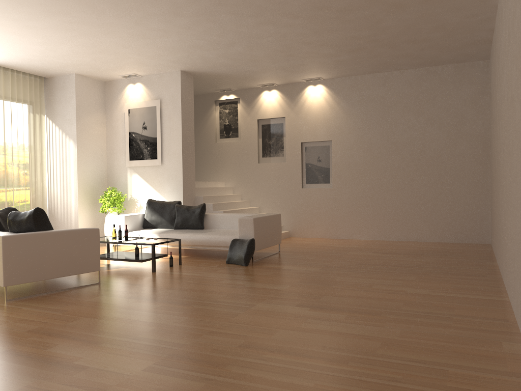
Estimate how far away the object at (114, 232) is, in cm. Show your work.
Edges: (114, 224), (114, 240)
True size ≈ 25.9 cm
Apparent size = 240 − 224 = 16 px
Focal length ≈ 450 px
Depth = focal length × true size / apparent size = 450 × 25.9 / 16 = 728.4 cm
